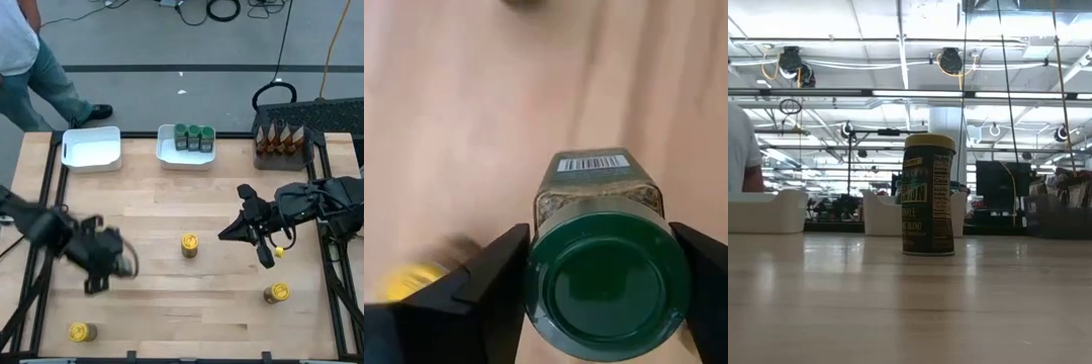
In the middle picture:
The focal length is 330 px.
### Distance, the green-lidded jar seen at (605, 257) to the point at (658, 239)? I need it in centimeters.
1.4 cm.

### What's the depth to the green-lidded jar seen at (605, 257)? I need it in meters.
0.081 m.

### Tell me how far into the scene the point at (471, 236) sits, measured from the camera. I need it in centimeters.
30.8 cm.

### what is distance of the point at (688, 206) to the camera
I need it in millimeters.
313 mm.

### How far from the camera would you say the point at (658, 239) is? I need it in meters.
0.080 m.

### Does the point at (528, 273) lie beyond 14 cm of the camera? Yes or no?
No.

